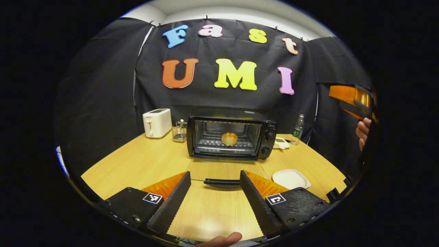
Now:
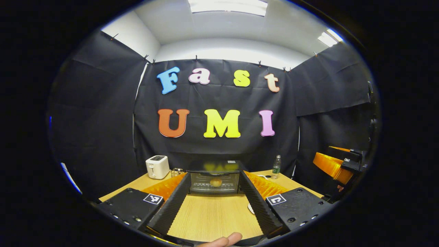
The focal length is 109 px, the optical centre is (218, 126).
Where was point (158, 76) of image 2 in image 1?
[164, 34]
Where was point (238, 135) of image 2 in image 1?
[255, 87]
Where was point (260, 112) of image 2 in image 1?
[278, 68]
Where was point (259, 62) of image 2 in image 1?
[275, 27]
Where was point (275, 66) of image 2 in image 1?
[292, 34]
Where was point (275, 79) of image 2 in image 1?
[294, 44]
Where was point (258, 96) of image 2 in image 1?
[276, 54]
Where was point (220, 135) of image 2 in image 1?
[233, 85]
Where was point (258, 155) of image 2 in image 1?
[274, 115]
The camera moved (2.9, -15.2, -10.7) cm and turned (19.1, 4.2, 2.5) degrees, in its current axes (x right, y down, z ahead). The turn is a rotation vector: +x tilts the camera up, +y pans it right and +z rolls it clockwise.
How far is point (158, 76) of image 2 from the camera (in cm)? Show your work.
Same point in image 1: (164, 34)
Lens distortion: too large to triangulate
Estimated depth ≈ 91.7 cm
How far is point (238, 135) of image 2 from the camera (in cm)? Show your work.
Same point in image 1: (255, 87)
Lens distortion: too large to triangulate
Estimated depth ≈ 93.0 cm
